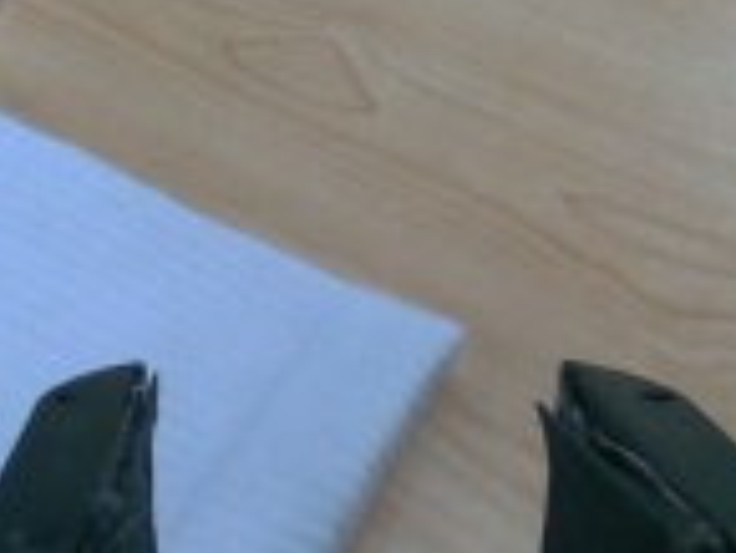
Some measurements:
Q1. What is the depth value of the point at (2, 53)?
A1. approximately 208mm

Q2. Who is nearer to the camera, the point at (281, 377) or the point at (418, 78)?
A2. the point at (281, 377)

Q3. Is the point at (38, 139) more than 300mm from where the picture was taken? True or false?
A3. false

